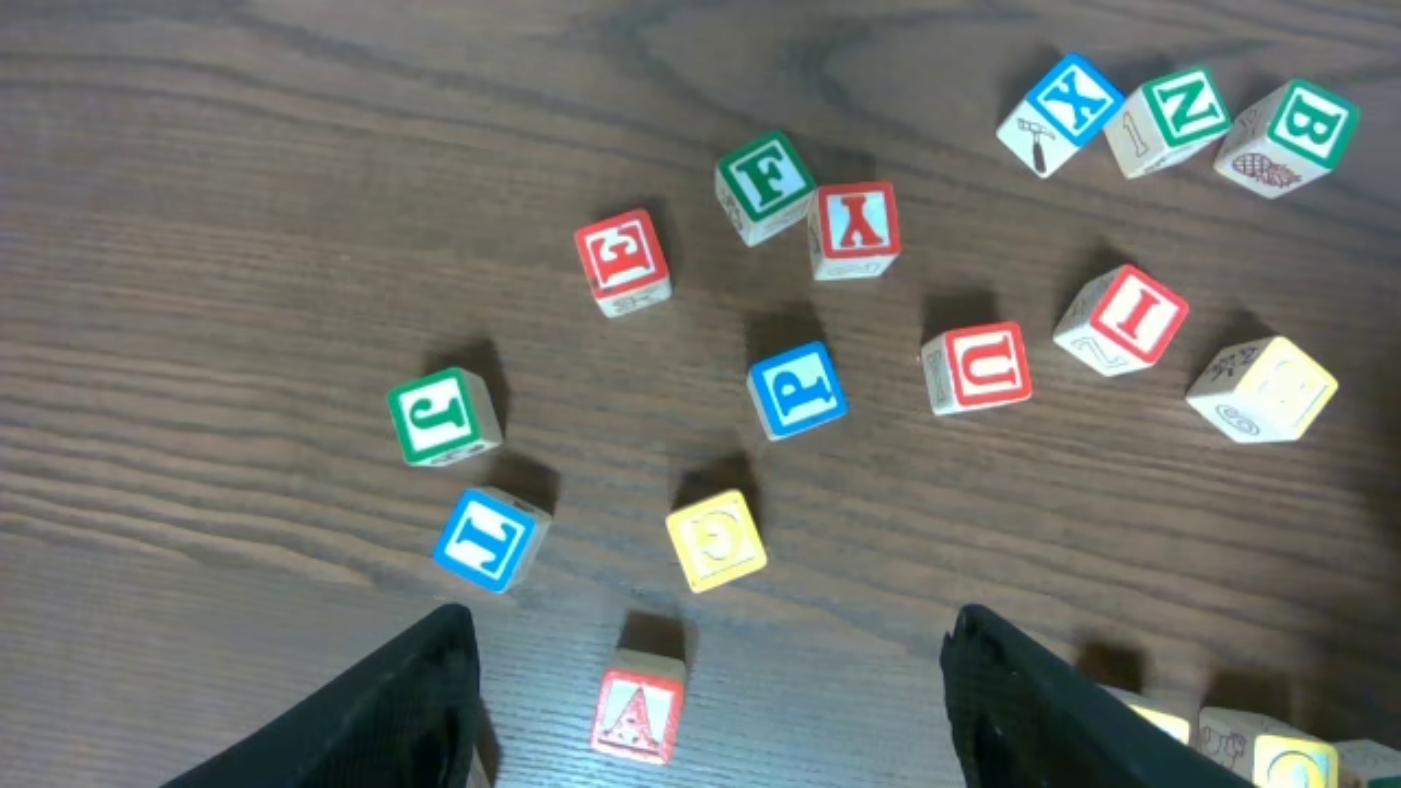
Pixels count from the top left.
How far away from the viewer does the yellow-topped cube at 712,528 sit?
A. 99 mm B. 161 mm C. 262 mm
C
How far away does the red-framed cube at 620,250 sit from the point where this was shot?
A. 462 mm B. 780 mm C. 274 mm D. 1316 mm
C
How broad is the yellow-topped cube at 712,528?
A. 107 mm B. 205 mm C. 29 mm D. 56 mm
C
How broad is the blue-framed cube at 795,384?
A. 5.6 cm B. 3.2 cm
B
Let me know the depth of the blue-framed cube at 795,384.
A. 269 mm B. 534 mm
A
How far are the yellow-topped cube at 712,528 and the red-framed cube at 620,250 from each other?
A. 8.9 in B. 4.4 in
B
